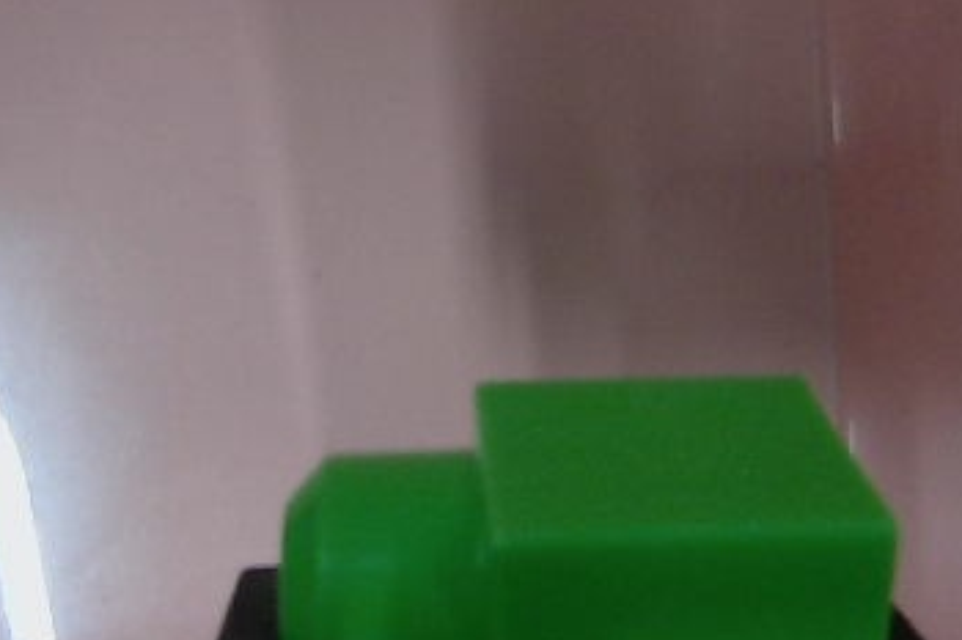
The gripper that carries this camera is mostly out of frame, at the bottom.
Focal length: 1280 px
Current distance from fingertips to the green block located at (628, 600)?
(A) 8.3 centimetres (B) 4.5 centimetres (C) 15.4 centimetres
(B)
